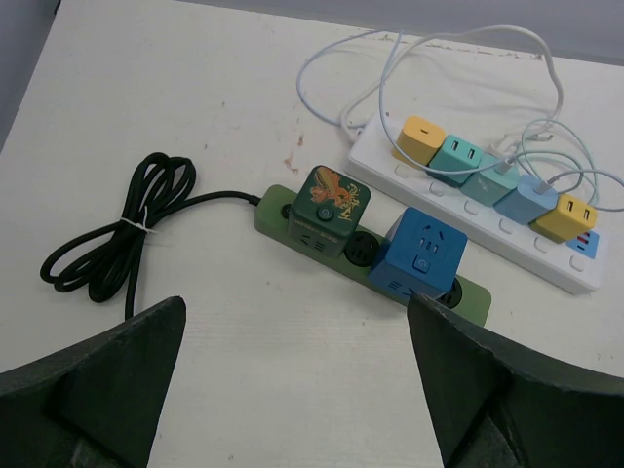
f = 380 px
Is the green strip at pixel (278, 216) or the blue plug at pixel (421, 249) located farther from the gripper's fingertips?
green strip
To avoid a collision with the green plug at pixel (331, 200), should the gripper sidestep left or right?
left
